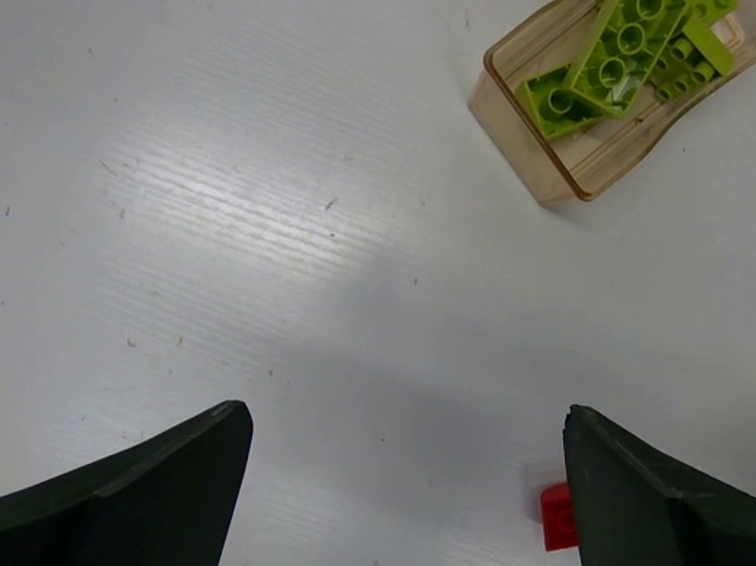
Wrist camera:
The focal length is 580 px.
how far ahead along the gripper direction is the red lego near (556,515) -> 2.2 inches
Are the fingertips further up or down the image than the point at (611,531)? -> up
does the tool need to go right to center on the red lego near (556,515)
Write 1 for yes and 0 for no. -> 1
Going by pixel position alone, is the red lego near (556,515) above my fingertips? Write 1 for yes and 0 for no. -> 0
